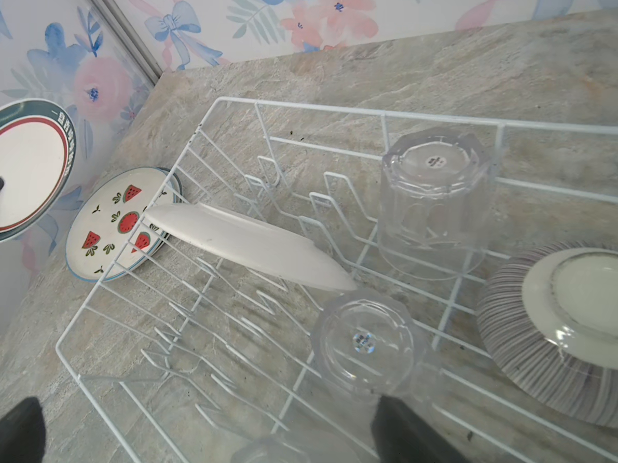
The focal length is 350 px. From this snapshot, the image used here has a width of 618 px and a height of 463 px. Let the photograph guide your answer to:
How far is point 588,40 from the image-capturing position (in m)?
0.446

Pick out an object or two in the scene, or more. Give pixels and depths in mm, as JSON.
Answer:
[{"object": "striped bowl", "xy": [595, 332], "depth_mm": 249}]

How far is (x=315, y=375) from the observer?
35.0 centimetres

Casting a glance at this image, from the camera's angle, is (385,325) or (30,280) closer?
(385,325)

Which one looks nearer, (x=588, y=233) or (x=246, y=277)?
(x=588, y=233)

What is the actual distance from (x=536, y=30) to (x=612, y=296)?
1.112ft

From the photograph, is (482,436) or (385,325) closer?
(385,325)

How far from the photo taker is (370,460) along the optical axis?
1.006 ft

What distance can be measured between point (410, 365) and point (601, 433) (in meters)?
0.149

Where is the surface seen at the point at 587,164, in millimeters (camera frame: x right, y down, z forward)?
(230, -57, 385)

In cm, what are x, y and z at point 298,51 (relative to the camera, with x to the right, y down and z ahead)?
(-2.3, -28.9, 60.4)

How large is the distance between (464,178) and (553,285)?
0.077 m

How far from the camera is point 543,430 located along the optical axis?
0.301 metres

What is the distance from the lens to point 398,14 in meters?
0.514

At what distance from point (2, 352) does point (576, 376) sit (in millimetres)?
700

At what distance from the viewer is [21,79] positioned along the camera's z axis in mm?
506

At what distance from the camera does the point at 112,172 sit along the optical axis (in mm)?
618

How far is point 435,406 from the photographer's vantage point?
312 mm
